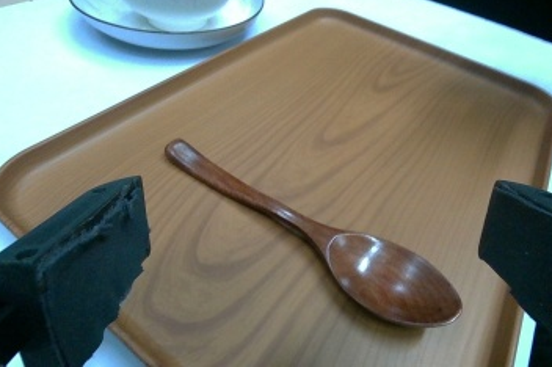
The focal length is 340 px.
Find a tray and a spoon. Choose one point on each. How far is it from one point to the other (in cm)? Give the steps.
Tray: at (375, 129), depth ≈ 26.3 cm
Spoon: at (386, 276), depth ≈ 16.6 cm
Gap across the image ≈ 8.9 cm
Depth gap = 26.3 − 16.6 = 9.7 cm
Distance = √(gap across the image² + depth gap²) = √(8.9² + 9.7²) = 13.2 cm
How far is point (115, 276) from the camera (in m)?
0.075
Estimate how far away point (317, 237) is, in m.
0.181
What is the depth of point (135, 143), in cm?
22.1
